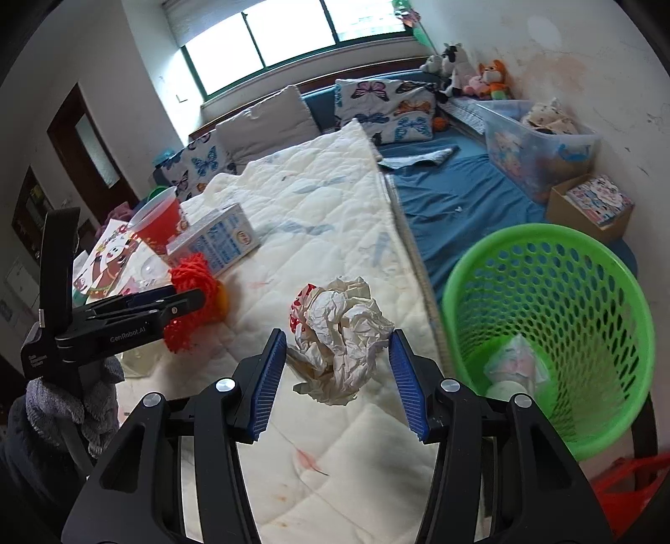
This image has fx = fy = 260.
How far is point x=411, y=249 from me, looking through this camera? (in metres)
approx. 0.252m
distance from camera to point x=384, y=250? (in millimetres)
approx. 245mm
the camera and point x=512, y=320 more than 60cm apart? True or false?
false
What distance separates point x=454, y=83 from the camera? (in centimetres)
approx. 101.3cm
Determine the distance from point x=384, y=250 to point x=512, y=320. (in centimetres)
approx. 28.3cm
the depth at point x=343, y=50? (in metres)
approx. 1.573m
